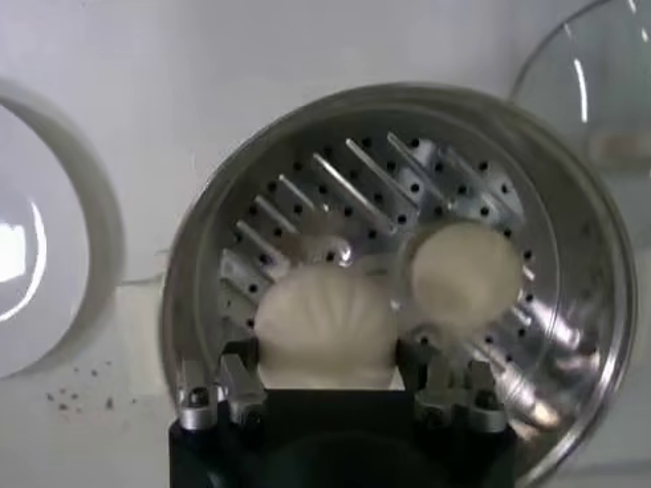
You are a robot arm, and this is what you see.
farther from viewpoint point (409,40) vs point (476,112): point (409,40)
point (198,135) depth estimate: 17.7in
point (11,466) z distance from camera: 20.3in
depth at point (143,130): 17.5in
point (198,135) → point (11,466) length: 18.5in
